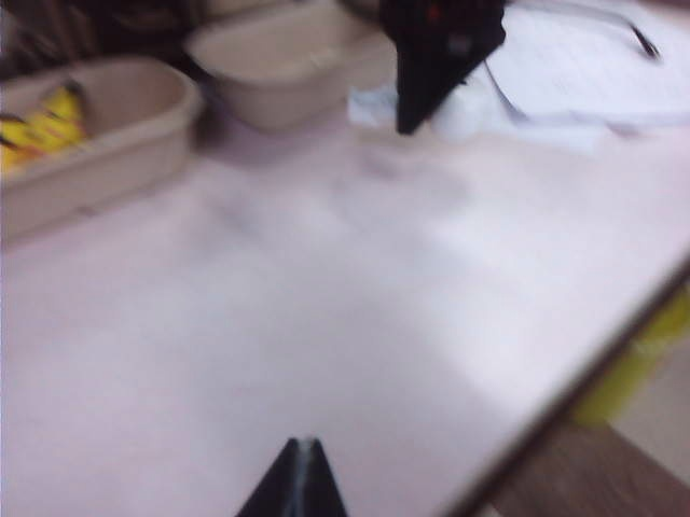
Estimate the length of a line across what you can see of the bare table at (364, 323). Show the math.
Actual span ≈ 29.6 cm
Endpoints: (10, 323), (622, 323)
Apparent span = 622 − 10 = 612 px
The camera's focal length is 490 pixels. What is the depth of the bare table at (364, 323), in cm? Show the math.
Depth = focal length × actual span / apparent span = 490 × 29.6 / 612 = 23.7 cm
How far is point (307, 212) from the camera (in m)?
0.30
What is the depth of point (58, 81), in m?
0.32
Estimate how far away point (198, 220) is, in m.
0.29
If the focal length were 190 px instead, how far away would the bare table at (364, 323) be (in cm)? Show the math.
Depth = focal length × actual span / apparent span = 190 × 29.6 / 612 = 9.2 cm
